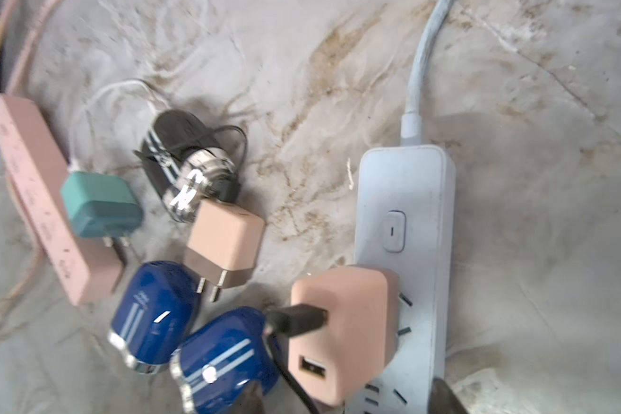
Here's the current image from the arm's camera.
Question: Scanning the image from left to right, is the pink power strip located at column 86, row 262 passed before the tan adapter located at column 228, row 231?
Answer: yes

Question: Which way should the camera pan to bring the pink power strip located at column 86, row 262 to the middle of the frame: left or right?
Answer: left

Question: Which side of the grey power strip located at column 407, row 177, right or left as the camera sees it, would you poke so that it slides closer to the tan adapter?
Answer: right

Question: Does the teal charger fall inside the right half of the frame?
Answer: no

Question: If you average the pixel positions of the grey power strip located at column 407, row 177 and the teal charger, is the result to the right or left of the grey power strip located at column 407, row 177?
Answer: left

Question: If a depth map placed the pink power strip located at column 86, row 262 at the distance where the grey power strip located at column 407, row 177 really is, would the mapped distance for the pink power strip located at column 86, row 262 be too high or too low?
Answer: too low

